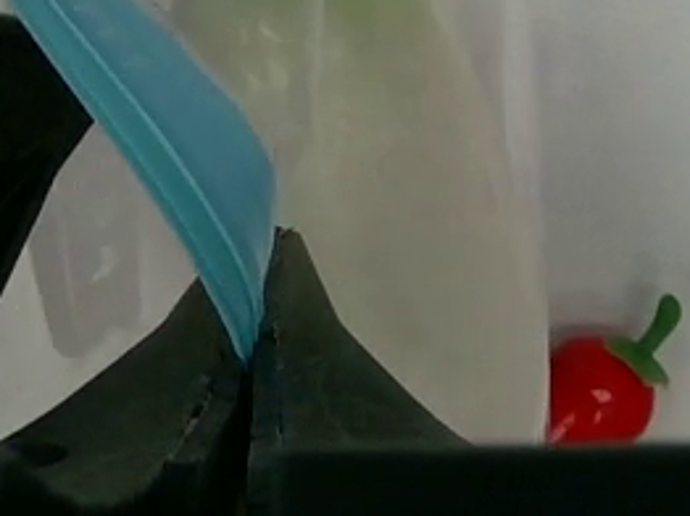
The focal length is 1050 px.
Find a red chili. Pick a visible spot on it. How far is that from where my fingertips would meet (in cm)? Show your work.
Where the fingertips would meet: at (263, 258), depth ≈ 14.9 cm
Red chili: at (607, 380), depth ≈ 27.6 cm
Ahead = object depth − fingertip depth = 27.6 − 14.9 = 12.7 cm
Right of the fingertips ≈ 8.7 cm
Down from the fingertips ≈ 4.9 cm
Straight-line distance = √(ahead² + right² + down²) = √(12.7² + 8.7² + 4.9²) = 16.2 cm
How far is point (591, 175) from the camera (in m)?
0.288
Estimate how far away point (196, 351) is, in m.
0.099
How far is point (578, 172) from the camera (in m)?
0.289
